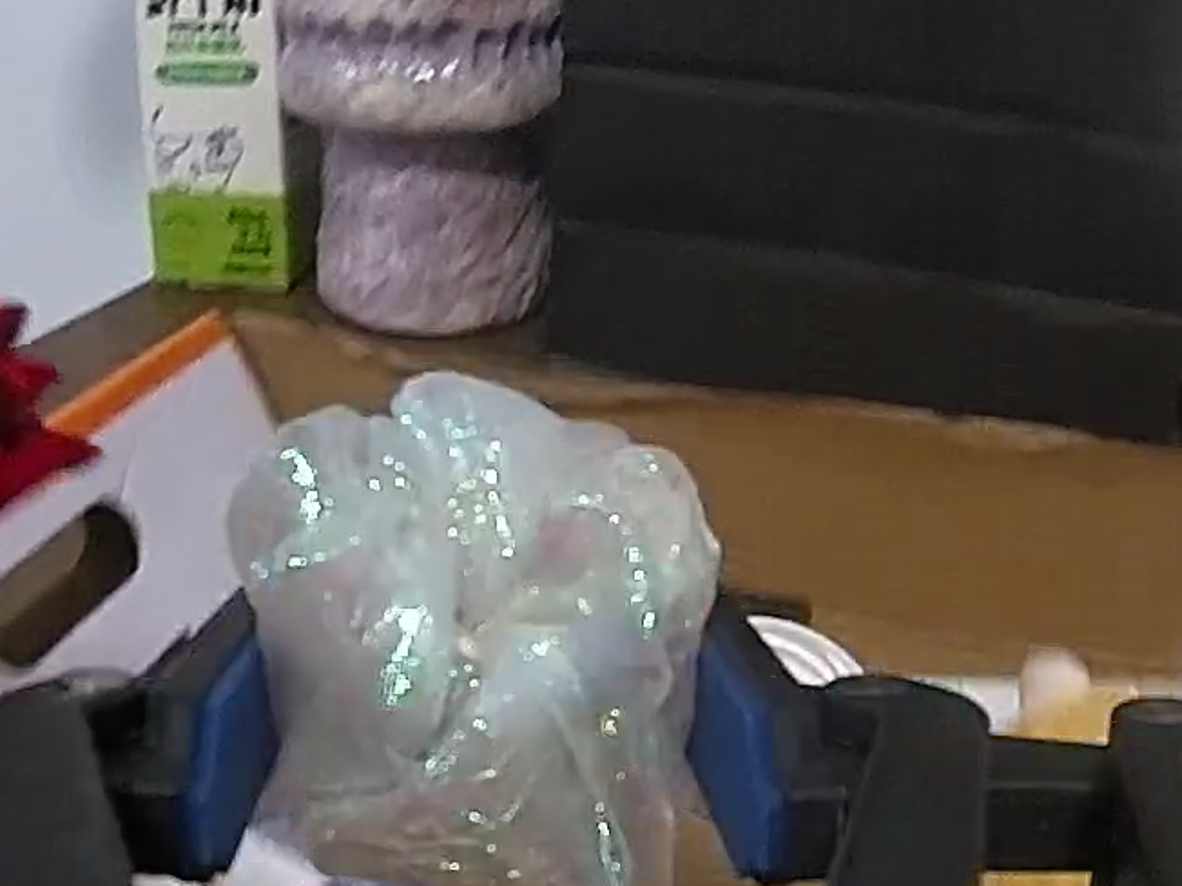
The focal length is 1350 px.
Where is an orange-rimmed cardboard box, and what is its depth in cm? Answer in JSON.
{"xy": [949, 546], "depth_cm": 36.4}
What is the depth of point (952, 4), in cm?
45.9
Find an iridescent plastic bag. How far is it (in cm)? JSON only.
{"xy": [484, 578], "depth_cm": 12.4}
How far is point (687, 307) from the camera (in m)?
0.535
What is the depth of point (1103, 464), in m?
0.339
